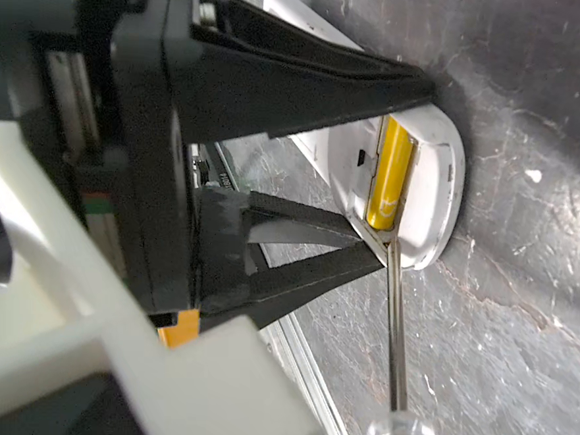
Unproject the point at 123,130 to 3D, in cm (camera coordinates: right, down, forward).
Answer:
(-3.4, -1.8, 11.0)

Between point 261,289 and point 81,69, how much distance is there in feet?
0.244

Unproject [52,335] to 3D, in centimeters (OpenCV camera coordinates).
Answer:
(-3.2, 1.6, 7.4)

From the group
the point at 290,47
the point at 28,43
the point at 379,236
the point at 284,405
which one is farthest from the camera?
the point at 379,236

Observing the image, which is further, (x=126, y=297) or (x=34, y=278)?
(x=34, y=278)

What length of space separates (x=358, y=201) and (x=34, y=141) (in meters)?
0.097

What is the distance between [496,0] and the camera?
111 millimetres

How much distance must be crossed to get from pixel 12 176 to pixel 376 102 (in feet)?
0.269

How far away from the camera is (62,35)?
9.8 centimetres

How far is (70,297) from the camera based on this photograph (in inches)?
3.44

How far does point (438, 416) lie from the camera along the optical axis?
6.81 inches

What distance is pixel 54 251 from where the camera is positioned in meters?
0.088

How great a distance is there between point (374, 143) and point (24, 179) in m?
0.097

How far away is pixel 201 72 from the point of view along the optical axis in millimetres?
102

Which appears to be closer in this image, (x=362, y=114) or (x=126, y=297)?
(x=126, y=297)

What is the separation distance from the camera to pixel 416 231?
14.5 centimetres

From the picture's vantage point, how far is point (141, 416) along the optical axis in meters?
0.067
